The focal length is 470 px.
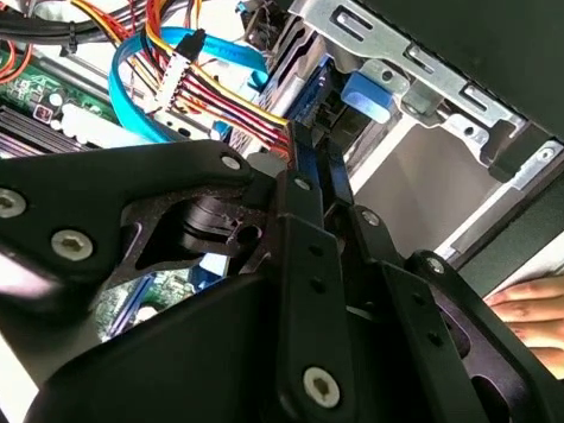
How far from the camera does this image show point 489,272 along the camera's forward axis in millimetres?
177

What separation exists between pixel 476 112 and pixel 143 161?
0.342 ft

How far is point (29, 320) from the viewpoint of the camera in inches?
2.71

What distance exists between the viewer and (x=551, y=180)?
6.14 inches

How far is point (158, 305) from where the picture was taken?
1.347 feet

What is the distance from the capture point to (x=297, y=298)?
7.8 cm

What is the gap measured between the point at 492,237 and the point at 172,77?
0.124 metres

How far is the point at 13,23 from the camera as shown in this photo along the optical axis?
21.5 cm

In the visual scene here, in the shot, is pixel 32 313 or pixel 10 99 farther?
pixel 10 99

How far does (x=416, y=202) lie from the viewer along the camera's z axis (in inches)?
9.75

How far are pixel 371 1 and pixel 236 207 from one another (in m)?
0.066

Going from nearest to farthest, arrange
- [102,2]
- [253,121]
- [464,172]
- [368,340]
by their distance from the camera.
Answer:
[368,340]
[253,121]
[464,172]
[102,2]

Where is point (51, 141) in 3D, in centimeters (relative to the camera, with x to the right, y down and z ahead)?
(-15.5, -4.7, 31.2)

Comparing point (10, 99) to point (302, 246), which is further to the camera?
point (10, 99)

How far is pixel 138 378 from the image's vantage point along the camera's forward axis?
6.3 centimetres

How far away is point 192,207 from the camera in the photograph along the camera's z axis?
108mm

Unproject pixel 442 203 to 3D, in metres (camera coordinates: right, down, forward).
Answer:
(0.076, -0.004, 0.223)

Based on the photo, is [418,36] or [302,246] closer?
[302,246]

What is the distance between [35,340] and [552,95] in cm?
14.5

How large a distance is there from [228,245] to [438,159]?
0.536 ft

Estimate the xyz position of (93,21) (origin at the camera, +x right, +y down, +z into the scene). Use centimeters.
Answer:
(-9.8, -9.8, 23.6)

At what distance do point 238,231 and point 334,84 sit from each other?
0.069 m

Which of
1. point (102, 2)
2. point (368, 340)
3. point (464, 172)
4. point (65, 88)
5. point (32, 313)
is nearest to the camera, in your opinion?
point (32, 313)
